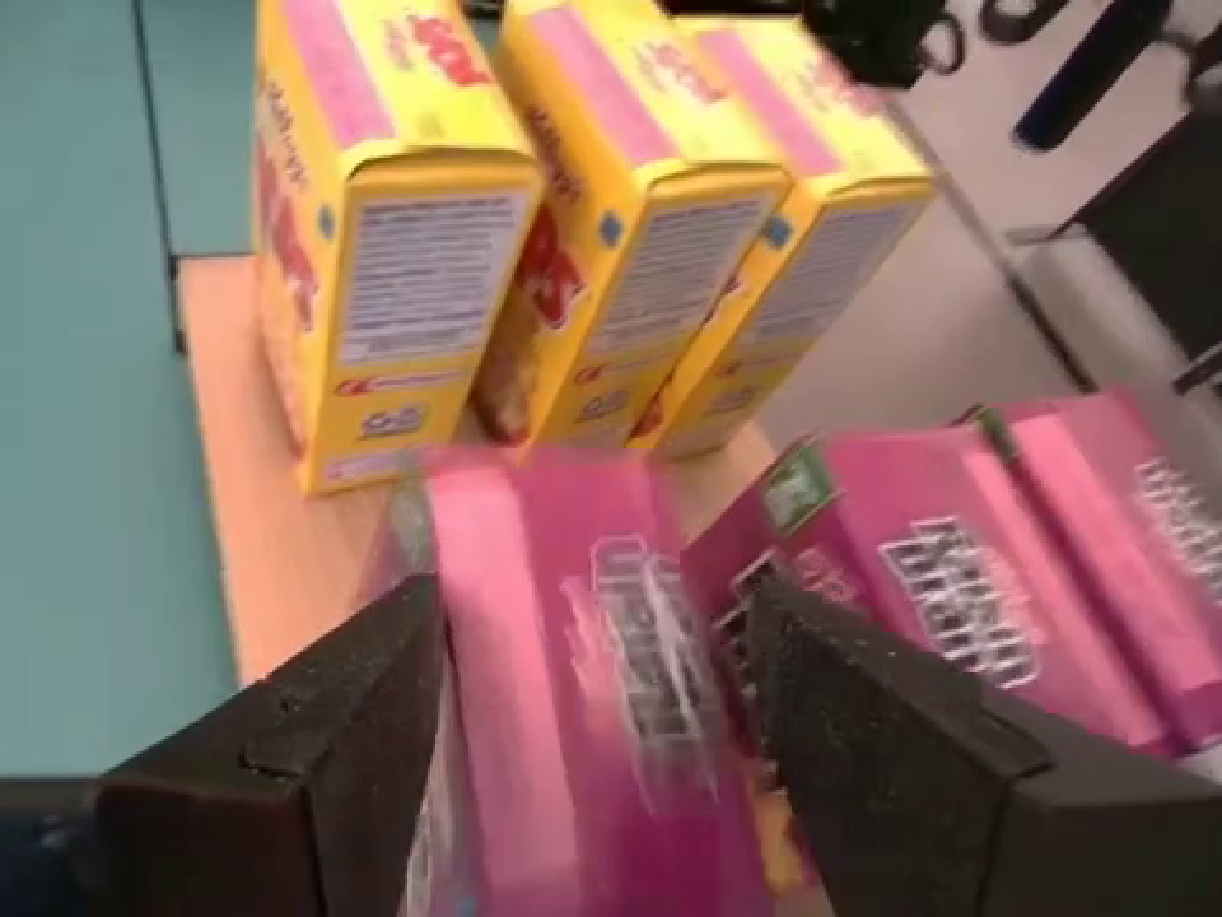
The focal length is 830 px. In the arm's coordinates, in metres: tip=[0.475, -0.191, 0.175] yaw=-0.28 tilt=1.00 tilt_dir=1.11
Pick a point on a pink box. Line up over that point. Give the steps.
Pink box: pixel (579, 666)
Spot straight below the gripper: (595, 616)
Offset right in the image ≈ -0.003 m
Offset up in the image ≈ -0.007 m
Image right, in the arm's axes = (cos(yaw), sin(yaw)) = (cos(-0.28), sin(-0.28)) = (0.961, -0.276)
Image up, in the arm's axes = (-sin(yaw), cos(yaw)) = (0.276, 0.961)
Move = offset right × image right + offset up × image up = -0.003 × (0.961, -0.276) + (-0.007) × (0.276, 0.961) = (-0.005, -0.006) m
Target = tip + move = (0.475, -0.191) + (-0.005, -0.006) = (0.470, -0.197) m
Distance to move = √((-0.005)² + (-0.006)²) = 0.008 m
Lined up before the move (within 0.02 m)? 0.008 < 0.02, so yes
